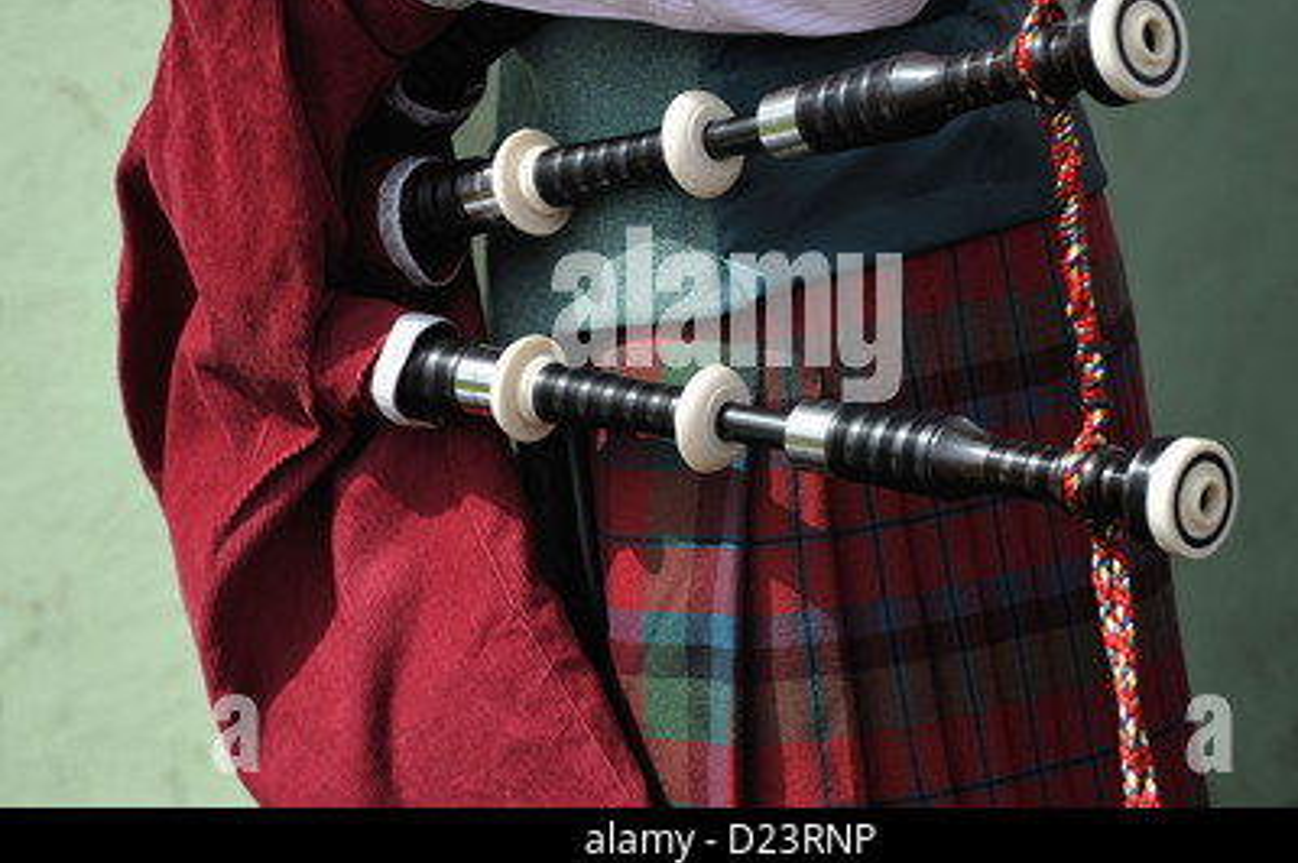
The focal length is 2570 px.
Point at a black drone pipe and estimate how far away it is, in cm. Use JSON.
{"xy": [822, 439], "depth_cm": 128.7}
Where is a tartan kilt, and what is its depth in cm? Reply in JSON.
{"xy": [893, 575], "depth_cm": 138.1}
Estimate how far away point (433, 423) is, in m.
1.441
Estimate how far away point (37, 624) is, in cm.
187.9
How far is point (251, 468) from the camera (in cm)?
147.3
